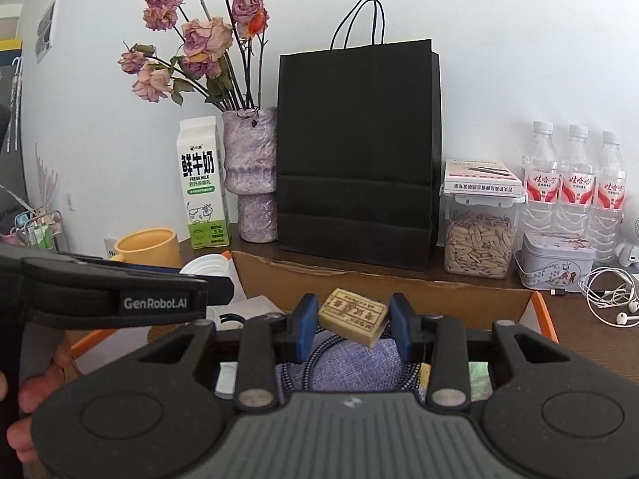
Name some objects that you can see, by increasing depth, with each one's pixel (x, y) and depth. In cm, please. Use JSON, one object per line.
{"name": "orange cardboard box", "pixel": [284, 284], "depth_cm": 34.8}
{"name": "yellow mug", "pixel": [155, 247], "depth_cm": 36.1}
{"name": "book", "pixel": [486, 178], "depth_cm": 37.0}
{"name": "white tin box", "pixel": [546, 261], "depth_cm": 38.4}
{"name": "plastic water bottle", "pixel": [605, 219], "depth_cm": 40.7}
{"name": "clear plastic food container", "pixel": [482, 230], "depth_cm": 42.4}
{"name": "plastic water bottle", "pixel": [572, 208], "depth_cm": 42.5}
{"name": "plastic water bottle", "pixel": [542, 177], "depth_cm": 43.2}
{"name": "black paper bag", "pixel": [359, 166], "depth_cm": 47.3}
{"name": "milk carton", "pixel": [198, 147], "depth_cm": 50.8}
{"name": "purple ceramic vase", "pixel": [250, 136], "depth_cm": 51.5}

